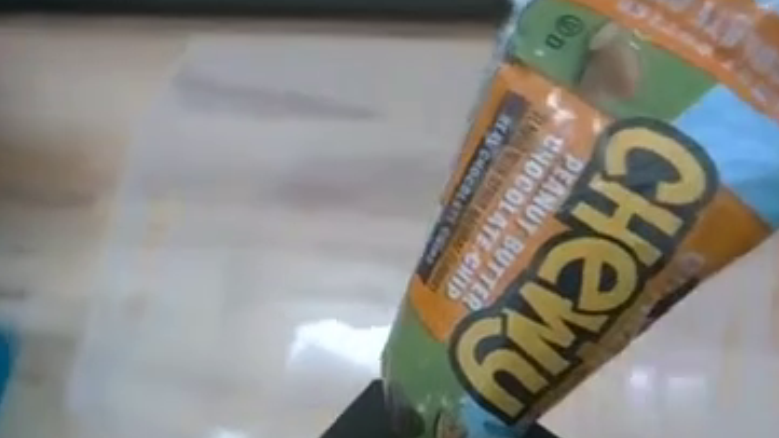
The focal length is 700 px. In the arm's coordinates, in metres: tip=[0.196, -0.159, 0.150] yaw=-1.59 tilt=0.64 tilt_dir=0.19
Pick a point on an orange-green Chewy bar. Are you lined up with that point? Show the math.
Orange-green Chewy bar: at (613, 219)
Spot straight below the gripper: (424, 405)
Offset right in the picture ≈ 0.021 m
Offset up in the picture ≈ 0.012 m
Picture right, in the arm's axes = (cos(yaw), sin(yaw)) = (cos(-1.59), sin(-1.59)) = (-0.019, -1.000)
Picture up, in the arm's axes = (-sin(yaw), cos(yaw)) = (1.000, -0.019)
Move = offset right · picture right + offset up · picture up = 0.021 · (-0.019, -1.000) + 0.012 · (1.000, -0.019) = (0.012, -0.021) m
Goal = tip + move = (0.196, -0.159) + (0.012, -0.021) = (0.208, -0.180) m
Distance to move = √(0.012² + (-0.021)²) = 0.024 m
Lined up (within 0.02 m)? 0.024 ≥ 0.02, so no
